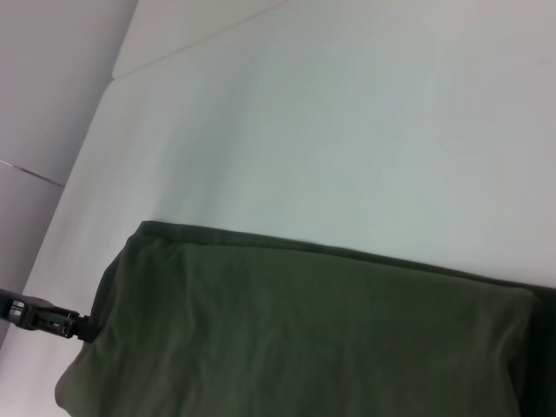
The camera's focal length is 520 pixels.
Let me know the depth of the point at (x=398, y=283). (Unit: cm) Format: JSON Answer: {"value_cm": 33.1}
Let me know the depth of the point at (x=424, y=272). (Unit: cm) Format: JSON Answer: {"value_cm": 32.0}
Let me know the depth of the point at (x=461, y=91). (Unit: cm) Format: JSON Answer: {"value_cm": 35.8}
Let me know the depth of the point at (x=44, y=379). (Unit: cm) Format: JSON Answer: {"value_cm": 69.0}
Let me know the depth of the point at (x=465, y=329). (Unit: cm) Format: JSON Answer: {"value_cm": 28.9}
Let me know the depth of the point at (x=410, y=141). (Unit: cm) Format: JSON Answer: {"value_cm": 37.4}
